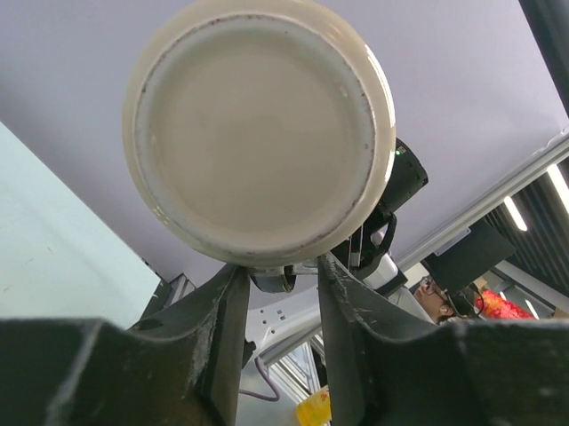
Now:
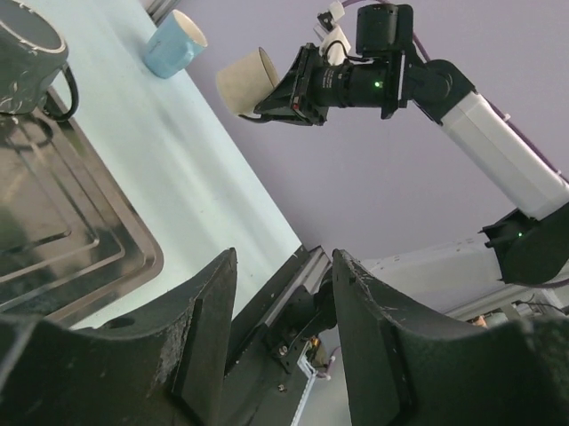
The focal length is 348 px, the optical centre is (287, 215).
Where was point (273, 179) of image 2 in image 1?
[113, 207]
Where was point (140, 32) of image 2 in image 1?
out of view
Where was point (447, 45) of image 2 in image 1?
hidden
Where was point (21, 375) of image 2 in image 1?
on the gripper
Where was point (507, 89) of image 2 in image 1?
hidden
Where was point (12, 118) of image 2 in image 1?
out of view
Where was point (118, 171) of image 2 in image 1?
out of view
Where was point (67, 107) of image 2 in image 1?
out of view
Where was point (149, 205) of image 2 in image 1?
out of view
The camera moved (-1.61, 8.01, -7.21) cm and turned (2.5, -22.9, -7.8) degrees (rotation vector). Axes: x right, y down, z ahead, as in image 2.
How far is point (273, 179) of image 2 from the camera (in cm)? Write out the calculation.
In image 1: (113, 207)
Lens distortion: small
Corrected for the turn = (113, 207) rotated by (-2.5, 22.9, 7.8) degrees = (266, 210)
Disparity in y = 210 − 179 = 31 px
Pixels from centre = 210 − 215 = -5 px
Depth = (focal length × move down − pixels from centre × move ahead) ÷ disparity = (348 × 8.01 − (-5) × (-7.21)) ÷ 31 = (2787.48 − 36.05) ÷ 31 = 2751.43 ÷ 31 = 88.8 cm
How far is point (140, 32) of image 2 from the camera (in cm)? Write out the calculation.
In image 1: out of view, so can't triangulate
Depth by eye ≈ 74.1 cm
